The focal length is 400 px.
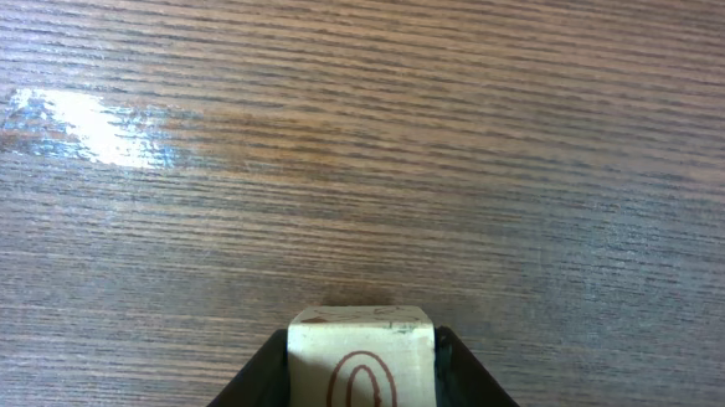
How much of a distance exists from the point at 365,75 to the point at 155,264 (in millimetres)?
80

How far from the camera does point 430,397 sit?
8.4 centimetres

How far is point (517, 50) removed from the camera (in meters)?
0.119

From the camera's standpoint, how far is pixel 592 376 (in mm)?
124

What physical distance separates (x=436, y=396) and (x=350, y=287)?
4.2 centimetres

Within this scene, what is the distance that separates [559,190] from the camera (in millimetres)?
121

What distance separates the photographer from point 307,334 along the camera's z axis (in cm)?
8.6

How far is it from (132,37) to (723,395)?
0.690ft

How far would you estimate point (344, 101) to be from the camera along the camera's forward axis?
11.6 cm

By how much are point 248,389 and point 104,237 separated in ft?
0.242

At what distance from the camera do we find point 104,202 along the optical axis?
0.111 metres

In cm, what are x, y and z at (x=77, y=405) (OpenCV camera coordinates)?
(-8.1, 5.7, 11.3)

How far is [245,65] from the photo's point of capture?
11.3 cm

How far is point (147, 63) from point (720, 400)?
0.668 feet

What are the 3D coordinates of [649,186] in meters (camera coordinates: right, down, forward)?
(0.089, -0.005, 0.124)

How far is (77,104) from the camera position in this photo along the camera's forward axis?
0.110 m

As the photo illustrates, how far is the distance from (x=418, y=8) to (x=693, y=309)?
127 millimetres

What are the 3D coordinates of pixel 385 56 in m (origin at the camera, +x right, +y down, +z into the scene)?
(0.007, -0.042, 0.116)
